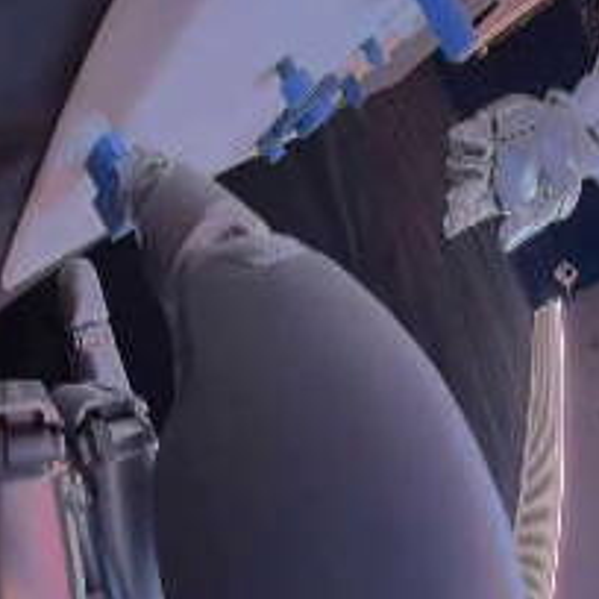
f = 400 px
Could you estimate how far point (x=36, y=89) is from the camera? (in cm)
Around 7.6 cm.

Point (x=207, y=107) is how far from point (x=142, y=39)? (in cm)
Around 6.1 cm.

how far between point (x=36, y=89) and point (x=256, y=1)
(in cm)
Around 5.6 cm.

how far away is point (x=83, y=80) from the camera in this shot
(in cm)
Around 8.3 cm.

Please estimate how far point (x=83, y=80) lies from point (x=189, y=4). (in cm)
Around 3.4 cm.

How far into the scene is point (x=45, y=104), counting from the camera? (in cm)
Around 8.4 cm.

